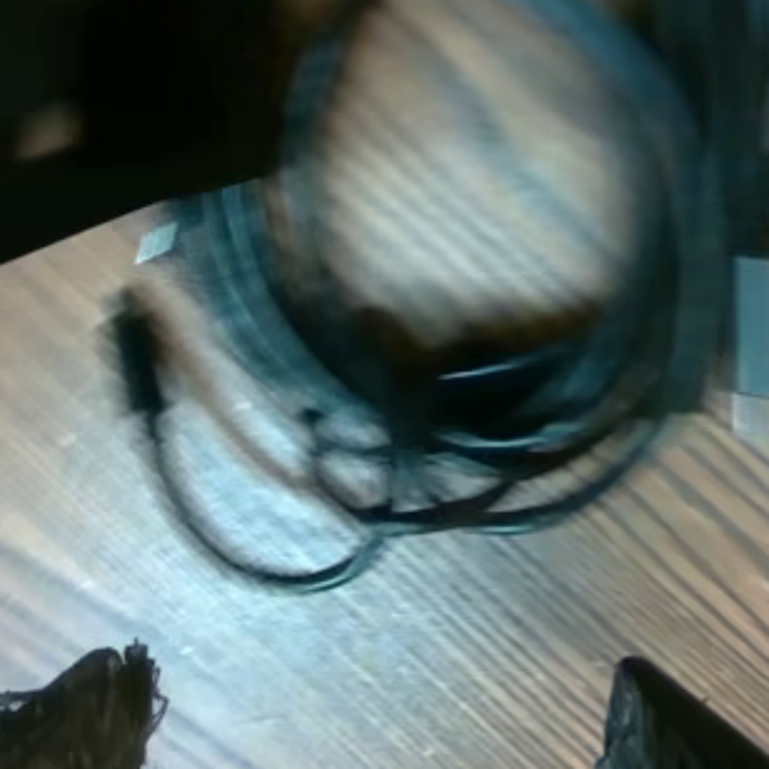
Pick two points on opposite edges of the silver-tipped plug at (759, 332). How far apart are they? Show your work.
Actual size ≈ 3.6 cm
Opposite edges: (756, 440), (762, 258)
Apparent size = √((762 - 756)² + (440 - 258)²) = 182 px
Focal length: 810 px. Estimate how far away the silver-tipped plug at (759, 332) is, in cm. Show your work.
Depth = focal length × actual size / apparent size = 810 × 3.6 / 182 = 16.0 cm
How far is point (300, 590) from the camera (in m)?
0.201
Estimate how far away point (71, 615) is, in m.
0.225
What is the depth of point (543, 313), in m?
0.164
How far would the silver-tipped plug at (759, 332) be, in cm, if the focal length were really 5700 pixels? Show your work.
Depth = focal length × actual size / apparent size = 5700 × 3.6 / 182 = 112.7 cm
